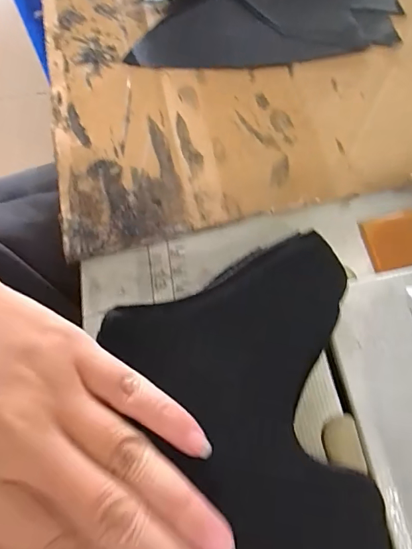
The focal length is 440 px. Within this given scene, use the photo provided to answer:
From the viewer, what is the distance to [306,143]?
0.827ft

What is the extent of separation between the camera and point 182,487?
154 millimetres

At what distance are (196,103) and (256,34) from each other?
64 millimetres

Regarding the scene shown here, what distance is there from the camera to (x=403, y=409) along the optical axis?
8.01 inches

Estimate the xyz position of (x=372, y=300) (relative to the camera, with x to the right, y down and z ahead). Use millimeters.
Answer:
(81, 12, 221)

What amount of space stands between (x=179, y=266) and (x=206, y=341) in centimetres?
4.8

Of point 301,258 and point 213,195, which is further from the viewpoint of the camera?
point 213,195

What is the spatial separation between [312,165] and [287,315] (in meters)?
0.091

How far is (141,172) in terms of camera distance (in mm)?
244

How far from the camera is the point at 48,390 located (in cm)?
15.4

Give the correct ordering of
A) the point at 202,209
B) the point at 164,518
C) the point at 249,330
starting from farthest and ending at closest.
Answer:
the point at 202,209, the point at 249,330, the point at 164,518

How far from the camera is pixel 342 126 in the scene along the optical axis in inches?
10.12

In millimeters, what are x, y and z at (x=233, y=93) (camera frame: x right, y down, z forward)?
(17, -112, 265)

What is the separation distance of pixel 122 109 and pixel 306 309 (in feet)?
0.518

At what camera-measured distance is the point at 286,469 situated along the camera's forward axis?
0.675 ft

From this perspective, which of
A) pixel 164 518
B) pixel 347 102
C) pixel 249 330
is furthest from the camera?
pixel 347 102

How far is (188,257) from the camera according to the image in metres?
0.234

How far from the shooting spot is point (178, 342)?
0.199 m

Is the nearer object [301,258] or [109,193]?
[301,258]

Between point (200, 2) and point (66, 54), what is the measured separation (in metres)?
0.093

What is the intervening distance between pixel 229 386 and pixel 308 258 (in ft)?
0.230

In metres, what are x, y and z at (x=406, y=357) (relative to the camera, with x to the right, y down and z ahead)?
(0.092, 0.037, 0.211)

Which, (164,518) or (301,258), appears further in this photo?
(301,258)
